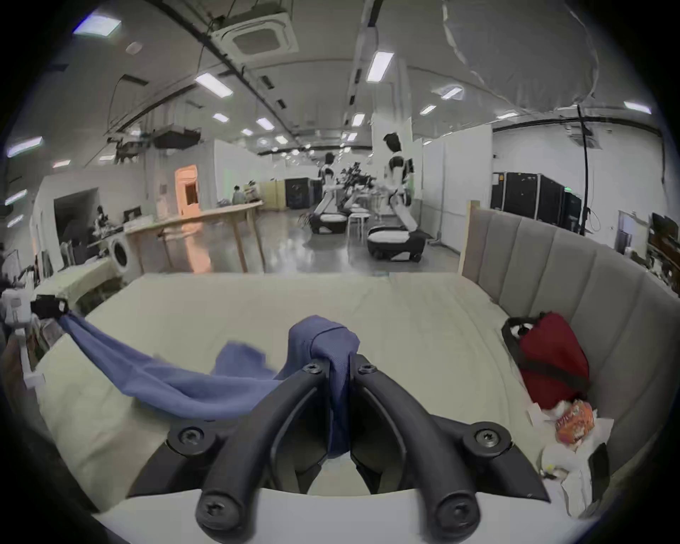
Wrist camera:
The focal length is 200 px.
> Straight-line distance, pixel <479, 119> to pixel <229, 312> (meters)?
10.1m.
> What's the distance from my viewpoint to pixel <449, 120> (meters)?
6.5m.
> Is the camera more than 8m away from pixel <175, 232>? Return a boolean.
False
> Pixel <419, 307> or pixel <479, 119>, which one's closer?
Pixel <419, 307>.
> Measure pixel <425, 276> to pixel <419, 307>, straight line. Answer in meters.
0.3m.
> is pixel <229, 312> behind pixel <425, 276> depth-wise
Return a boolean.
False
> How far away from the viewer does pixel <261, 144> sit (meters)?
6.7m.
